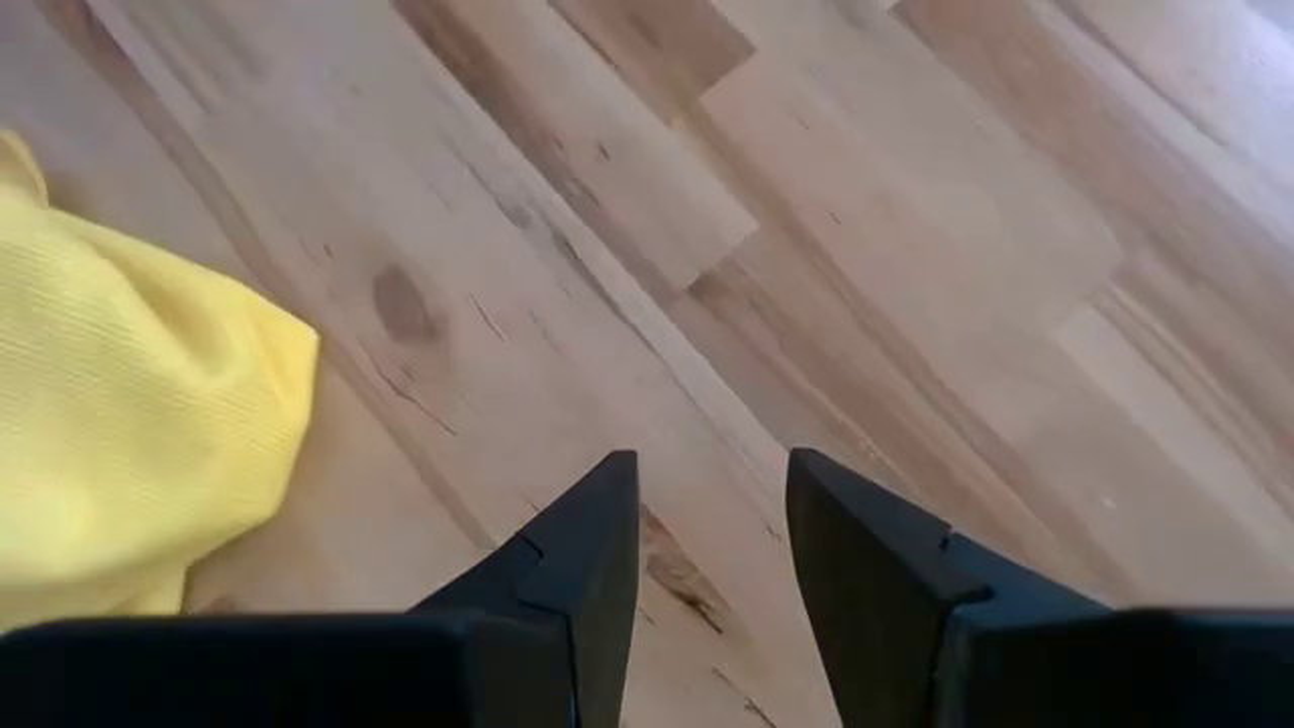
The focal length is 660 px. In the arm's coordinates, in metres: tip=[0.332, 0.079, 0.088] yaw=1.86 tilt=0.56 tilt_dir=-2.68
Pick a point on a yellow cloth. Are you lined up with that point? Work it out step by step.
Yellow cloth: at (158, 365)
Spot straight below the gripper: (723, 485)
Gap right in the image ≈ -0.153 m
Gap up in the image ≈ 0.031 m
Image right, in the arm's axes = (cos(yaw), sin(yaw)) = (cos(1.86), sin(1.86)) = (-0.285, 0.958)
Image up, in the arm's axes = (-sin(yaw), cos(yaw)) = (-0.958, -0.285)
Move = gap right · image right + gap up · image up = -0.153 · (-0.285, 0.958) + 0.031 · (-0.958, -0.285) = (0.014, -0.155) m
New position = tip + move = (0.332, 0.079) + (0.014, -0.155) = (0.346, -0.076) m
Length of the move = √(0.014² + (-0.155)²) = 0.156 m
Lined up (within 0.02 m)? 0.156 ≥ 0.02, so no
